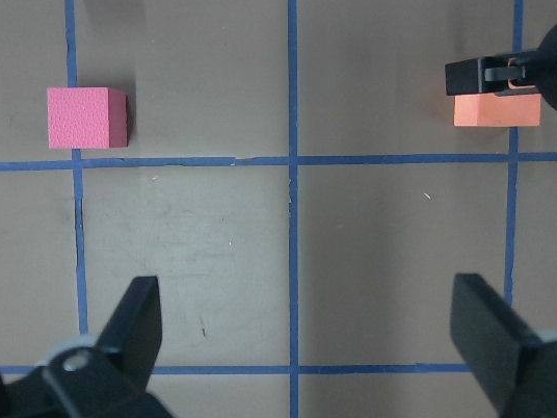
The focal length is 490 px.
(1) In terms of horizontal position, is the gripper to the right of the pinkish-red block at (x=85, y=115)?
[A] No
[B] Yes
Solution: B
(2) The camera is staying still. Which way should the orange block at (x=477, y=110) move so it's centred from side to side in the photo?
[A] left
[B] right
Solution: A
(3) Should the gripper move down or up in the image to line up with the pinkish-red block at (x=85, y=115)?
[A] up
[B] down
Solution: A
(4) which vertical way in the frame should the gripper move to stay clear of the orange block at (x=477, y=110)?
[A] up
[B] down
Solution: B
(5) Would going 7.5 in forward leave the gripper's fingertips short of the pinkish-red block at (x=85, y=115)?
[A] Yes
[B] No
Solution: A
